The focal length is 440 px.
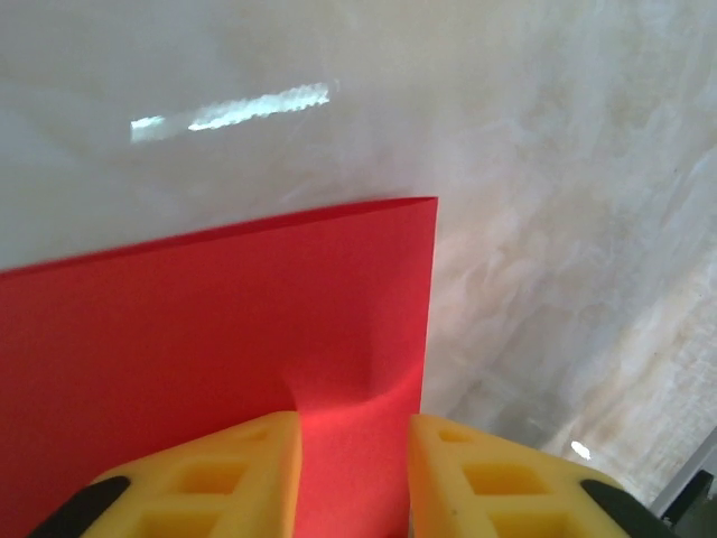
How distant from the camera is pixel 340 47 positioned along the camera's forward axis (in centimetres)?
7.5

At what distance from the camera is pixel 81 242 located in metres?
0.062

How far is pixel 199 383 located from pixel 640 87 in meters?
0.151

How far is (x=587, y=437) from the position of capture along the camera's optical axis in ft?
0.680

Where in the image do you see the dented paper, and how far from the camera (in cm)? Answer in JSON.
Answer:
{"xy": [224, 325], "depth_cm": 7.3}

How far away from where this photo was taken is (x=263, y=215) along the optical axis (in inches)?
3.02

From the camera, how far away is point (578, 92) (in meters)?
0.118

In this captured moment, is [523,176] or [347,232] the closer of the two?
[347,232]

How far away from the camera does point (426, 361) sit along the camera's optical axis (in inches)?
4.61

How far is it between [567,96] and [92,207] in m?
0.115

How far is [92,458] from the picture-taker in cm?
6.8

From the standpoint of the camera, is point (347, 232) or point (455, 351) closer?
point (347, 232)

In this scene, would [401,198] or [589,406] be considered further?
[589,406]

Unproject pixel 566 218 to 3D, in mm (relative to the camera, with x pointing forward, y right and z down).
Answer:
(134, 66, -17)

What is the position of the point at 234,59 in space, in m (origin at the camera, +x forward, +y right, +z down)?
(0.066, -0.018, -0.032)

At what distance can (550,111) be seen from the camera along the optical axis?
0.114m

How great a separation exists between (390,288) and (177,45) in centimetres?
5.6

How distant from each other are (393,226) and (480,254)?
0.038 m
